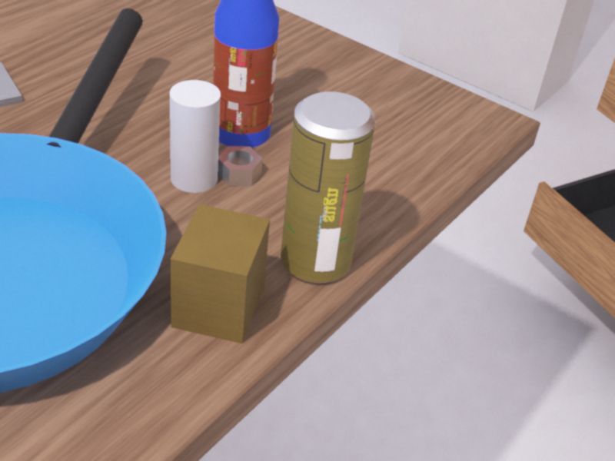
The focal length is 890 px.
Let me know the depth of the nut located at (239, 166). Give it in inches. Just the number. 28.3
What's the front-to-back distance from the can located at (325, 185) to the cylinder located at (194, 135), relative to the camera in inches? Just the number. 3.7
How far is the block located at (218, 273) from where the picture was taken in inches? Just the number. 22.0
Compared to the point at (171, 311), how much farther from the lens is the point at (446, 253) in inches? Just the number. 46.0
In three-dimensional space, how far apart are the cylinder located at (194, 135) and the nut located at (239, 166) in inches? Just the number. 2.1
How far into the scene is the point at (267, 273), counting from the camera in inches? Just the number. 25.6
